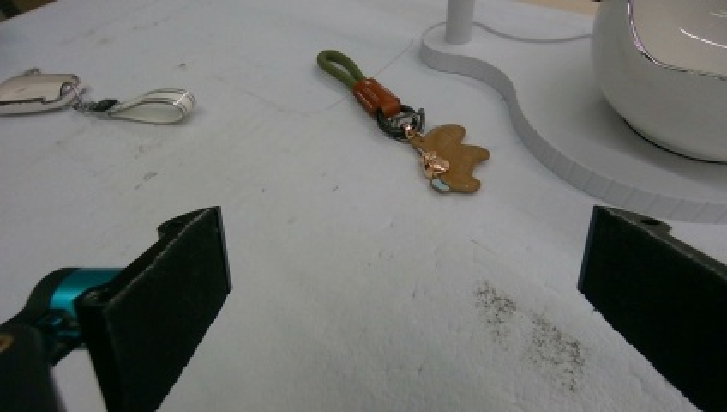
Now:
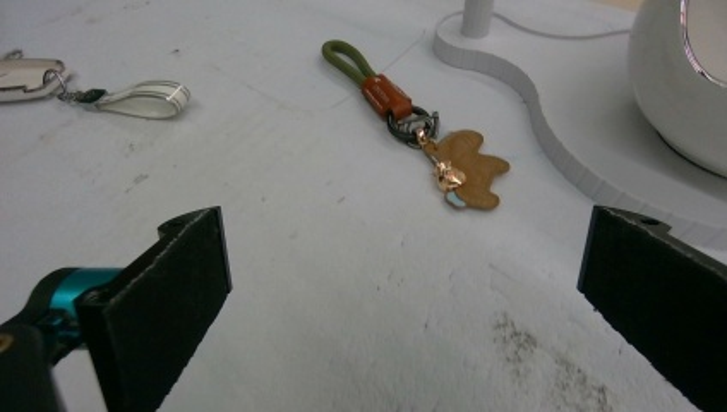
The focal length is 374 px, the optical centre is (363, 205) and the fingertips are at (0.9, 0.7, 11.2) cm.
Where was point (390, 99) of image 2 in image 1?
[380, 99]
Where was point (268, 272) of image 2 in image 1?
[268, 252]
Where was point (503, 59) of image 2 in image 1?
[484, 62]
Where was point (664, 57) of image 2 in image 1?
[620, 54]
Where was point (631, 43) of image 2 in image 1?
[593, 43]
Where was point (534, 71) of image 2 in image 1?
[512, 71]
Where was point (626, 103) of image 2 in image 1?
[595, 97]
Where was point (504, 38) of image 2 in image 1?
[485, 44]
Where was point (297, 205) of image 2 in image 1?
[294, 194]
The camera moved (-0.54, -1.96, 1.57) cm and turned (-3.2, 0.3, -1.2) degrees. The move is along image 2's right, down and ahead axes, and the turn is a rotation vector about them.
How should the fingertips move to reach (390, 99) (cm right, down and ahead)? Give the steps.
In image 1: (380, 99)
Lens distortion: small
Corrected for the turn = (380, 99) rotated by (3.2, -0.3, 1.2) degrees = (381, 76)
Shift in y = 76 - 99 = -23 px
Pixels from centre = 76 - 205 = -129 px
Depth = (focal length * move down - pixels from centre * move ahead) / shift = (374 * (-1.96) - (-129) * 1.57) / (-23) = (-733.04 - (-202.53)) / (-23) = -530.51 / (-23) = 23.1 cm
Right of the camera = (x - centre x) * depth / focal length = (390 - 363) * 23.1 / 374 = 1.7 cm
Down from the camera = (y - centre y) * depth / focal length = (99 - 205) * 23.1 / 374 = -6.5 cm
From the fingertips = (right, down, depth) - fingertips = (1.7, -6.5, 23.1) - (0.9, 0.7, 11.2) = (0.8, -7.2, 11.9) cm
Between the fingers? no
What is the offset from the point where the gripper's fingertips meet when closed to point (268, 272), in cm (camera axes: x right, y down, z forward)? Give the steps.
In image 1: (268, 252)
Lens distortion: small
Corrected for the turn = (268, 252) rotated by (3.2, -0.3, 1.2) degrees = (266, 229)
Shift in y = 229 - 272 = -43 px
Pixels from centre = 229 - 205 = 24 px
Depth = (focal length * move down - pixels from centre * move ahead) / shift = (374 * (-1.96) - 24 * 1.57) / (-43) = (-733.04 - 37.68) / (-43) = -770.72 / (-43) = 17.9 cm
Right of the camera = (x - centre x) * depth / focal length = (268 - 363) * 17.9 / 374 = -4.5 cm
Down from the camera = (y - centre y) * depth / focal length = (272 - 205) * 17.9 / 374 = 3.2 cm
From the fingertips = (right, down, depth) - fingertips = (-4.5, 3.2, 17.9) - (0.9, 0.7, 11.2) = (-5.4, 2.5, 6.7) cm
Between the fingers? no
